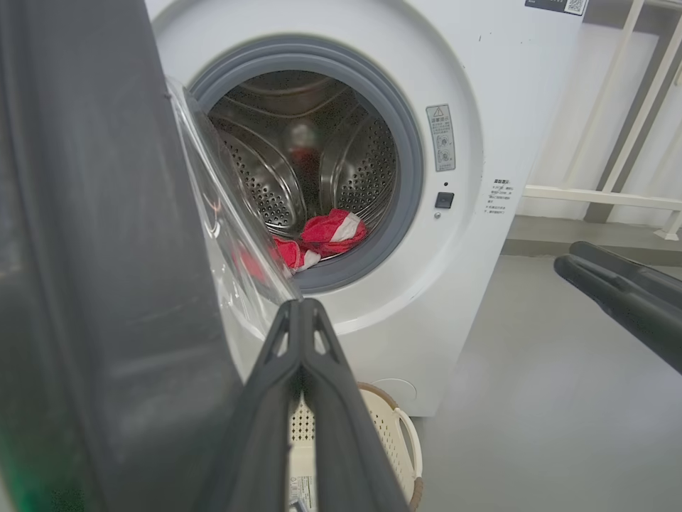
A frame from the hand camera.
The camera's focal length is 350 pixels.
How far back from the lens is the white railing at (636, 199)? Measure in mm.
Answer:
1354
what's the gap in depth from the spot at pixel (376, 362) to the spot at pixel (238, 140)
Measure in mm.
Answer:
147
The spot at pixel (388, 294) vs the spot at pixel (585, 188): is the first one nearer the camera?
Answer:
yes
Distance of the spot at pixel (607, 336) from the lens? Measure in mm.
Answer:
958
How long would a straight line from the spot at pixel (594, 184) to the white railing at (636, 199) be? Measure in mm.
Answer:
151
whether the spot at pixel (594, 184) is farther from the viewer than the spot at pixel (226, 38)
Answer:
yes
